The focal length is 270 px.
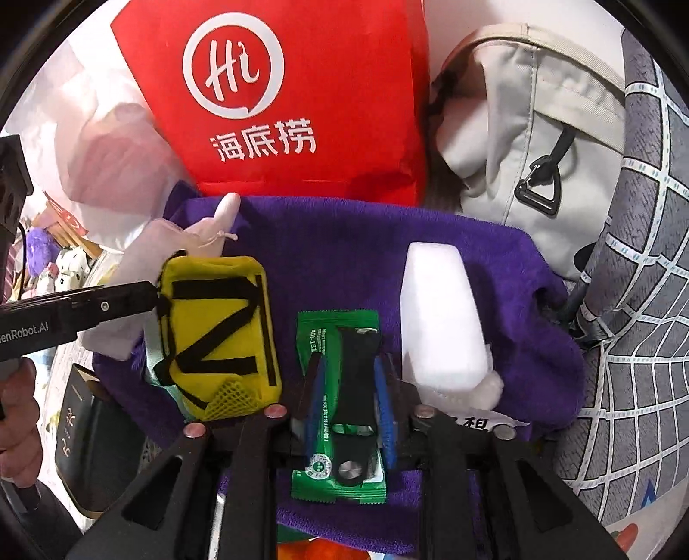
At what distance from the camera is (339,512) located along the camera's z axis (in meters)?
0.11

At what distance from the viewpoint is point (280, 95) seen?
13.0 cm

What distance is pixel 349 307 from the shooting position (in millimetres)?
183

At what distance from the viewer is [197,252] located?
167 millimetres

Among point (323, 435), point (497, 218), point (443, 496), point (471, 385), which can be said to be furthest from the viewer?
point (497, 218)

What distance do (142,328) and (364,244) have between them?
0.548 feet

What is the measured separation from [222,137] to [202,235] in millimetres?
82

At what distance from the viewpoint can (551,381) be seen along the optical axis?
0.10m

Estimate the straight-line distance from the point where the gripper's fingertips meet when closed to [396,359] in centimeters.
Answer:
4.0

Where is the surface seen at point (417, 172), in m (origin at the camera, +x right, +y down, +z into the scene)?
(0.049, -0.087, 0.174)

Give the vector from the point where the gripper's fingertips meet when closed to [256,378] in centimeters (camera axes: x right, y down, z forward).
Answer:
(-5.7, 1.4, 1.6)

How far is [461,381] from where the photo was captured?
9.7 centimetres

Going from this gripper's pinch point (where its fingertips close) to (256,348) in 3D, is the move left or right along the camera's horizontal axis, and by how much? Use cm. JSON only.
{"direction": "left", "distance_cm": 5.9}

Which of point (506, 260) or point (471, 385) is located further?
point (506, 260)

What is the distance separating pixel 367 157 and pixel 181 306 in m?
0.15

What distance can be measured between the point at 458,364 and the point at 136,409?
21.0cm

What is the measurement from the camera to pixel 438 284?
0.12 metres

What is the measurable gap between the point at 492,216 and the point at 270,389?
191 millimetres

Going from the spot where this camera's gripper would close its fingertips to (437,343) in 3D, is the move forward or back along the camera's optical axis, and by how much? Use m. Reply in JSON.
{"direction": "back", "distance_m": 0.024}

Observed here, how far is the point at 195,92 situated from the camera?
0.425ft

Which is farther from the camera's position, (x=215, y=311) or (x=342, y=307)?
(x=342, y=307)

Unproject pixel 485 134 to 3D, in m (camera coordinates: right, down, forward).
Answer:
(0.092, -0.108, 0.140)

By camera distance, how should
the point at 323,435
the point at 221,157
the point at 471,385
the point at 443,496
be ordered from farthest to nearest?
the point at 221,157, the point at 323,435, the point at 471,385, the point at 443,496

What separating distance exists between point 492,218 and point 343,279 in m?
0.12

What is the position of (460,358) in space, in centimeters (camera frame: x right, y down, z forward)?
(4.5, 2.6, 9.9)

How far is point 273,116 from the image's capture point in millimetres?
145

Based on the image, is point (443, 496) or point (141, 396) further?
point (141, 396)
